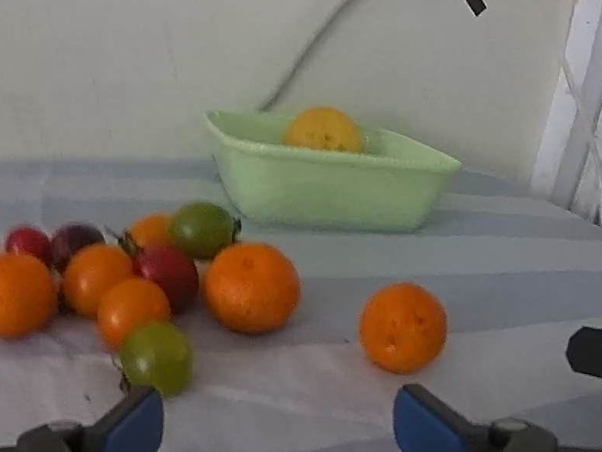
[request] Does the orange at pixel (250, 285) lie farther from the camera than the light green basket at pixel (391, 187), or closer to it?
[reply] closer
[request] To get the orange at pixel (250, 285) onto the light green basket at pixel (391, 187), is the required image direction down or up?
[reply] up
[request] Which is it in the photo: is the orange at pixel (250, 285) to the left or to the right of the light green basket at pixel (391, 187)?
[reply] left
